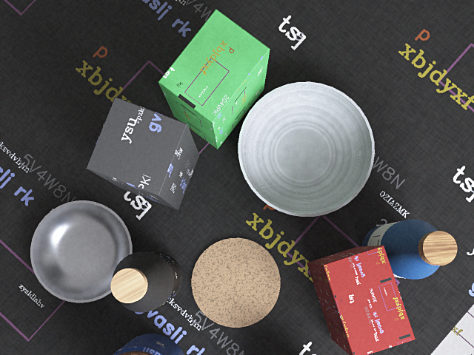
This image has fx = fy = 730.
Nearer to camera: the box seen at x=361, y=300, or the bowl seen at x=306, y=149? box
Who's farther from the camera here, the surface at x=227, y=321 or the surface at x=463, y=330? surface at x=463, y=330
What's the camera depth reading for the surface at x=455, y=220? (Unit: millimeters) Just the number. 868
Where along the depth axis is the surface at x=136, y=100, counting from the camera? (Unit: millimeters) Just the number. 885
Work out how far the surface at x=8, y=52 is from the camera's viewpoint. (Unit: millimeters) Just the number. 891
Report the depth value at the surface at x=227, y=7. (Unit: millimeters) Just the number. 897
